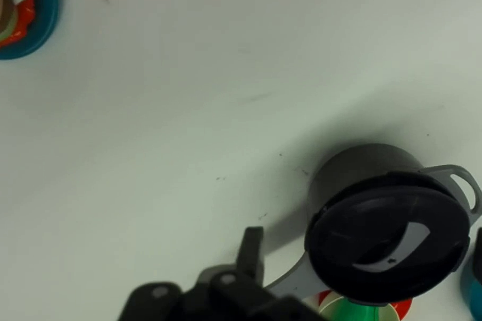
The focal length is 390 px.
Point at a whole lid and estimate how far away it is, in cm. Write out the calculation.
Location: (387, 238)
Endpoints: (331, 288), (444, 188)
Size in pixels = √((444 − 331)² + (288 − 188)²) = 151 px
Physical size ≈ 11.2 cm
Depth = focal length × physical size ÷ size in pixels = 390 × 11.2 ÷ 151 = 28.9 cm
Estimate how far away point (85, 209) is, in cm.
35.2
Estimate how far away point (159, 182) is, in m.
0.35
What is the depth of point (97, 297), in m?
0.39
